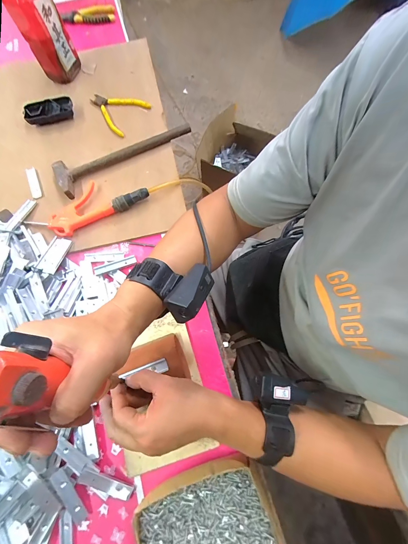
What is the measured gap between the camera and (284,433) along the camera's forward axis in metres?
0.288

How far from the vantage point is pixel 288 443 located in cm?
28.7

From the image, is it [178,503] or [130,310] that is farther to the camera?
[178,503]

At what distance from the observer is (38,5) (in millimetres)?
476

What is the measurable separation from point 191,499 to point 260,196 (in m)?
0.411

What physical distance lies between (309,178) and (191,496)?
1.409 feet

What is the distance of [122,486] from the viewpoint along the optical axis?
35.9 centimetres

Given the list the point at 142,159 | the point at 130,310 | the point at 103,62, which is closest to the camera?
the point at 130,310

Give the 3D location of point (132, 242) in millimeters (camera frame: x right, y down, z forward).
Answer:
(-142, -60, 488)

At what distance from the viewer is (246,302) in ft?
1.596

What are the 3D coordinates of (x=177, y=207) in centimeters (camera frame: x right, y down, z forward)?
(-5.4, -13.3, 50.0)

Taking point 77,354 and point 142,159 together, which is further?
point 142,159

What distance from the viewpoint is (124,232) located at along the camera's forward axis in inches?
19.15

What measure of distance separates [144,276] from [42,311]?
0.251 metres

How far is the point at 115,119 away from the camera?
564mm

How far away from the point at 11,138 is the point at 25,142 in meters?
0.033

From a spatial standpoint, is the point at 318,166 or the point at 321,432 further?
the point at 321,432

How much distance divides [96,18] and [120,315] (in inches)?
33.67

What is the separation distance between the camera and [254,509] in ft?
1.033

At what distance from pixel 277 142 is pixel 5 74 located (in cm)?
69.3

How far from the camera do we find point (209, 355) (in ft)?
1.391

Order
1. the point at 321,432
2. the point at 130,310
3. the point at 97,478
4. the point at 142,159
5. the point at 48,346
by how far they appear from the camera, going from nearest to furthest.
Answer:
the point at 48,346
the point at 130,310
the point at 321,432
the point at 97,478
the point at 142,159

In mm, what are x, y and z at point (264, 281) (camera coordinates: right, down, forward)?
(118, 19, 476)
